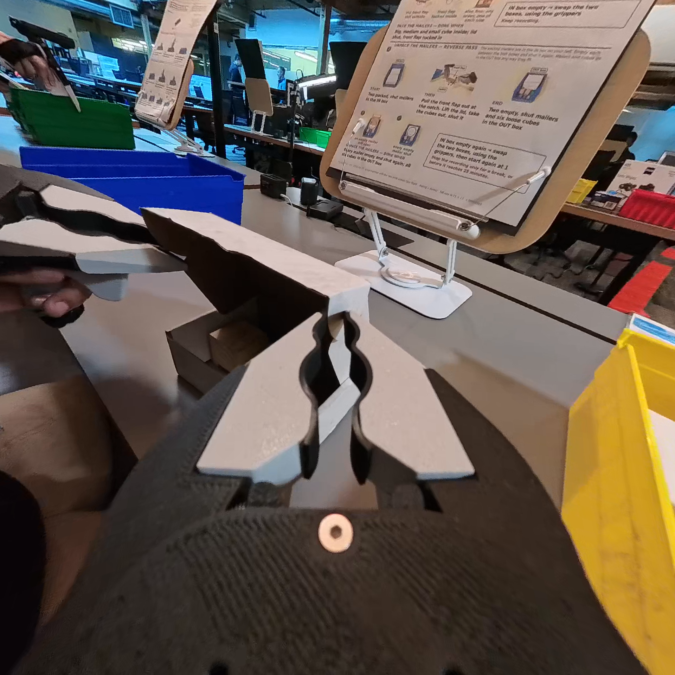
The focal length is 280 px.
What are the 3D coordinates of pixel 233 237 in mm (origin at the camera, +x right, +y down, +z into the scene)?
(-69, -67, 189)

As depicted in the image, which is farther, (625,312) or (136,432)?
(625,312)

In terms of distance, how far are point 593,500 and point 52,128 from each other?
4.716 ft

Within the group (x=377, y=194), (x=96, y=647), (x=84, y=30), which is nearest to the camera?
(x=96, y=647)

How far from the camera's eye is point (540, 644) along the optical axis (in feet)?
0.127

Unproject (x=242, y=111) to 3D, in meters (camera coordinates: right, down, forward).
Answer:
(-1.477, -3.513, 4.398)

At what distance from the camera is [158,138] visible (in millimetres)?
1303

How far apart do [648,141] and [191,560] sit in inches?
275.31

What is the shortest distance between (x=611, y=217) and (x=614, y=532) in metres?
1.663

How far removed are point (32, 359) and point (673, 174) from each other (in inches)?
103.03

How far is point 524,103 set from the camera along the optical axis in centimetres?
31.2

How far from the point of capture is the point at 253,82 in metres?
2.364

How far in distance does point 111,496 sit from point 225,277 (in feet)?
0.876

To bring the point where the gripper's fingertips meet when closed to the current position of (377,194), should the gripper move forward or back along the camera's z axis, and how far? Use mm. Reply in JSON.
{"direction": "forward", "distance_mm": 235}

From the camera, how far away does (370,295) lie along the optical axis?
46.1cm

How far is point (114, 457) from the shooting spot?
30.5 centimetres

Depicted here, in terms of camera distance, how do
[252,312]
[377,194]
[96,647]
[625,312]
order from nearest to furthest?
[96,647] → [252,312] → [377,194] → [625,312]

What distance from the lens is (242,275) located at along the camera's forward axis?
226mm

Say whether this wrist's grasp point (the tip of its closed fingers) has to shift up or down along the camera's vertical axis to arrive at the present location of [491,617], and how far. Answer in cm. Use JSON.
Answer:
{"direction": "down", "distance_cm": 5.5}

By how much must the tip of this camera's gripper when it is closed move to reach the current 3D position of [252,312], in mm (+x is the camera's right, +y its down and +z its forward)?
(-86, -11, 133)

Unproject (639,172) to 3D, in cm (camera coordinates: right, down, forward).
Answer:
(160.1, -87.5, 150.2)

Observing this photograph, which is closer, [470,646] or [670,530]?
[470,646]

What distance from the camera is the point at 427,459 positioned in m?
0.066

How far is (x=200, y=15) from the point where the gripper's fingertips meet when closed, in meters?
1.413

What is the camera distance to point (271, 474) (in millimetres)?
65

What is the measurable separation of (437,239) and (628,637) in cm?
300.4
